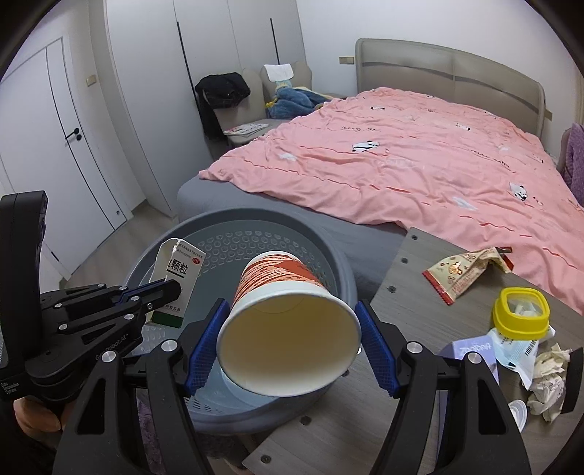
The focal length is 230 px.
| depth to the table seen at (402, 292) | 20 cm |
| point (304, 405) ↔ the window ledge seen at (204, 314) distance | No window ledge in this image |
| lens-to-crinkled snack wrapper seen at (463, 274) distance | 18 cm |
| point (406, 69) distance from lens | 133 cm |
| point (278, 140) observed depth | 84 cm |
